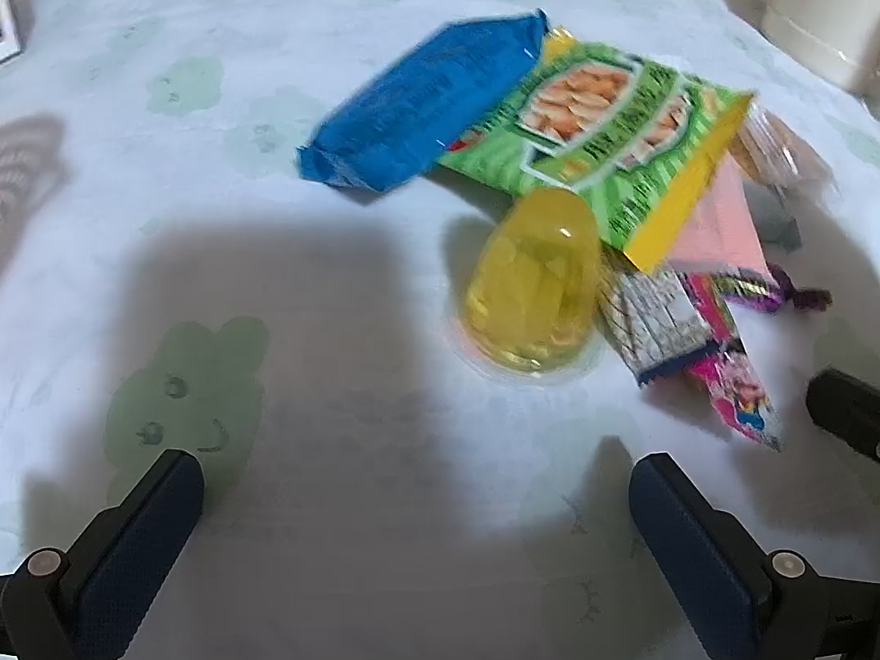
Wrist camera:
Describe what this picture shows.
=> A robot gripper is over a white cloth with pale green shapes, facing a small pile of wrapped snacks and a yellow jelly cup.
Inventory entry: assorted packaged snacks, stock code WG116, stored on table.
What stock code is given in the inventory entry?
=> WG116
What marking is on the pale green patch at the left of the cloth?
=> A simple smiling face
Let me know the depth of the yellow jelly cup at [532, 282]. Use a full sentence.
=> In camera coordinates, the yellow jelly cup at [532, 282] has a depth of 11.5 cm.
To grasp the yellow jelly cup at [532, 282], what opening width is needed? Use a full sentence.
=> Edge to edge, the yellow jelly cup at [532, 282] spans 3.2 cm.
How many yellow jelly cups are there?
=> One
